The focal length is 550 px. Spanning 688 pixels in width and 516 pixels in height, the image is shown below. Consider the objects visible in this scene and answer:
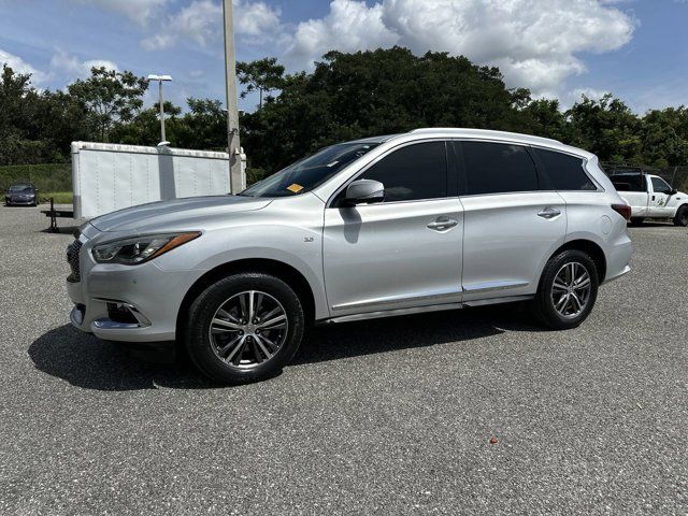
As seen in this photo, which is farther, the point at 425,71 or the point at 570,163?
the point at 425,71

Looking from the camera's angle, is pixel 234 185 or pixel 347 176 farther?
pixel 234 185

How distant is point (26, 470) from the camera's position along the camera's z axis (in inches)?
105

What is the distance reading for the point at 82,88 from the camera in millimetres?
53219

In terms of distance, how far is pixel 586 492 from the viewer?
2520 mm

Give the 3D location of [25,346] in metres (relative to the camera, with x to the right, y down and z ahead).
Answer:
(-2.65, 0.74, 4.55)

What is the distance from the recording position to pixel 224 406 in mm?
3408

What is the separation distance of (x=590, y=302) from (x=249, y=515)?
156 inches

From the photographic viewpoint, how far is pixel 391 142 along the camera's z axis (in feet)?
14.2

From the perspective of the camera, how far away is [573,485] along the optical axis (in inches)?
101

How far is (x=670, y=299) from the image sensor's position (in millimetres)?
6570

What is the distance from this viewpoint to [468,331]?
507 cm

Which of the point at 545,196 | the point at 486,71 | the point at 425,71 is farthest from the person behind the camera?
the point at 486,71

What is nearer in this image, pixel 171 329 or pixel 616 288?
pixel 171 329

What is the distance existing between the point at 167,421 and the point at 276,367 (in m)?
0.85

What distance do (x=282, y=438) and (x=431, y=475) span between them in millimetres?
850

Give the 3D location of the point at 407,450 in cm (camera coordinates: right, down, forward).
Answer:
(34, 101, 288)

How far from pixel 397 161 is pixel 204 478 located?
2.70 m

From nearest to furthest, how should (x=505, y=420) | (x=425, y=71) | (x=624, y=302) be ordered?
(x=505, y=420) < (x=624, y=302) < (x=425, y=71)

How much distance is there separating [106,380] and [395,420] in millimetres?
2037

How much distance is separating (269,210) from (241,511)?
203 cm

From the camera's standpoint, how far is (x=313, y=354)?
4.43 metres

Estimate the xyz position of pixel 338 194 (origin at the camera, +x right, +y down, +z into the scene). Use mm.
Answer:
(-43, -467, 3994)
